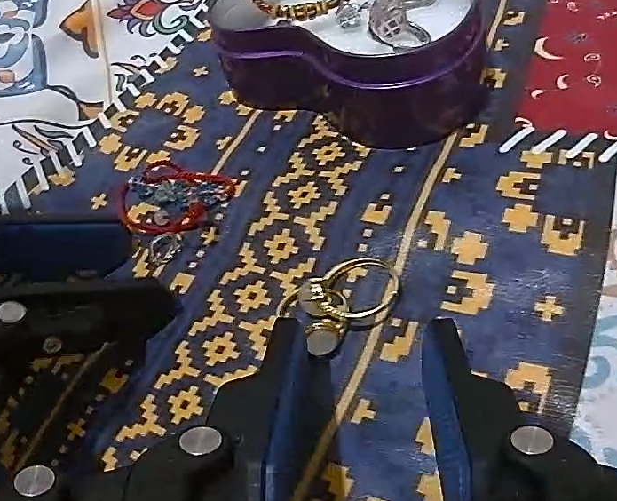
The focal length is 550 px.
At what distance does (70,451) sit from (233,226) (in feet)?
0.272

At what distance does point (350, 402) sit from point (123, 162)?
5.00 inches

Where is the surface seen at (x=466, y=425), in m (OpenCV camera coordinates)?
(0.025, 0.029, 0.084)

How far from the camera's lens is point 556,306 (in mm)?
122

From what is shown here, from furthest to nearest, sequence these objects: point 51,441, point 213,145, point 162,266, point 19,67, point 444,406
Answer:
point 19,67 > point 213,145 > point 162,266 > point 51,441 > point 444,406

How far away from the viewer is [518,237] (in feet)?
0.445

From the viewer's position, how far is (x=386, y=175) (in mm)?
163

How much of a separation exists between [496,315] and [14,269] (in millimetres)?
133

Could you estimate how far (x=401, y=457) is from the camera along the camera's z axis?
11.6cm

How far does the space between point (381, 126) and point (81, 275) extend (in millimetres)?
103

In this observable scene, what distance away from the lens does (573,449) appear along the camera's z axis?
0.248 feet

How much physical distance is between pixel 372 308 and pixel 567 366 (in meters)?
0.051

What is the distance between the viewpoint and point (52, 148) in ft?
0.646

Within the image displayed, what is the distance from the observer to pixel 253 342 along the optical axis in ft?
0.469

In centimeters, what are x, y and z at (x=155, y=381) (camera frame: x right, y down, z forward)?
(-4.1, 3.5, 14.0)

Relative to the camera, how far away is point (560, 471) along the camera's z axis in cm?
7.1

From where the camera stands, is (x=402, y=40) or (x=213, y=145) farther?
(x=213, y=145)

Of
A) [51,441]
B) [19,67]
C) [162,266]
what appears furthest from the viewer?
[19,67]

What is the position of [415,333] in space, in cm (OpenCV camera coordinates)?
(2.6, 2.1, 13.3)

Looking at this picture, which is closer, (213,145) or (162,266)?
(162,266)

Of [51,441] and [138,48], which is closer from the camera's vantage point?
[51,441]

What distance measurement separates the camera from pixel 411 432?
11.9 cm
